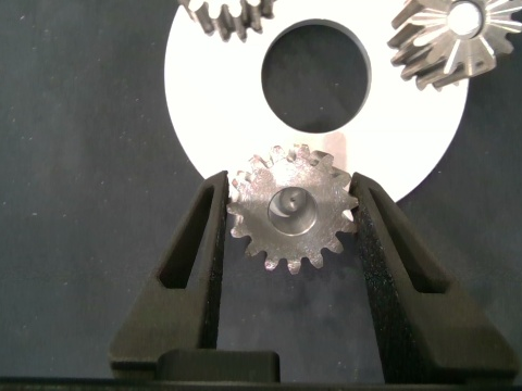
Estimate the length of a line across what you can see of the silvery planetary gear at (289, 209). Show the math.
Real span ≈ 3.6 cm
Edge pixels: (251, 240), (341, 170)
Span in pixels = √((341 − 251)² + (240 − 170)²) = 114 px
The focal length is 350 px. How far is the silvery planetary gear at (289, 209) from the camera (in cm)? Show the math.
Distance from the camera = focal length × real span ÷ span in pixels = 350 × 3.6 ÷ 114 = 11.1 cm
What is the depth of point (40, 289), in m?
0.181
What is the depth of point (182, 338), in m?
0.067
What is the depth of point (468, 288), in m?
0.181
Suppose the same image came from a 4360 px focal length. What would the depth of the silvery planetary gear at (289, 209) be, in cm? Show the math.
Distance from the camera = focal length × real span ÷ span in pixels = 4360 × 3.6 ÷ 114 = 137.7 cm
